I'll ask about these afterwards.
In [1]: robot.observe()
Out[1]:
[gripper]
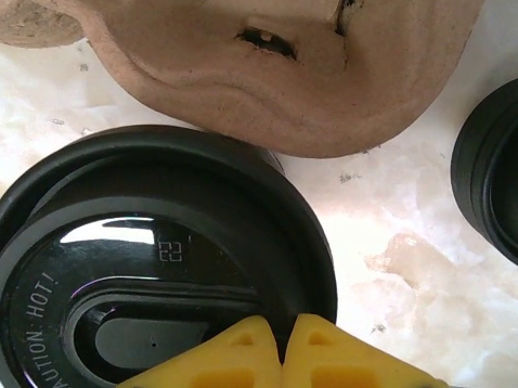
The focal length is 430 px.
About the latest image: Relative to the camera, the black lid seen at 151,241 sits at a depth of 9.3 cm.
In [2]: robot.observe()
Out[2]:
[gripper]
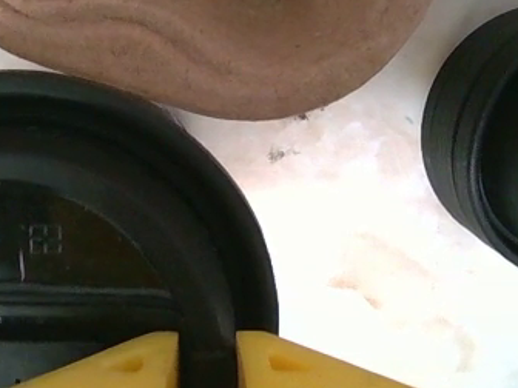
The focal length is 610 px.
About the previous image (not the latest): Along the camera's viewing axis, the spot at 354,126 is 11.5 cm out.
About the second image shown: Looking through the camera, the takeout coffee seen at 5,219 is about 9.0 cm away.
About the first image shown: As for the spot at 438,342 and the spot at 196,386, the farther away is the spot at 438,342.
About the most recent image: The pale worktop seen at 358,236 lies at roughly 22.8 cm from the camera.
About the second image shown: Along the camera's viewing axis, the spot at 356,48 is 11.8 cm out.
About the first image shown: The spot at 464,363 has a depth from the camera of 23.3 cm.
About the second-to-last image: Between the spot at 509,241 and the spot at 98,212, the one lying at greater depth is the spot at 509,241.
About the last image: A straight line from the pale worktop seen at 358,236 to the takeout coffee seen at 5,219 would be 15.7 cm long.
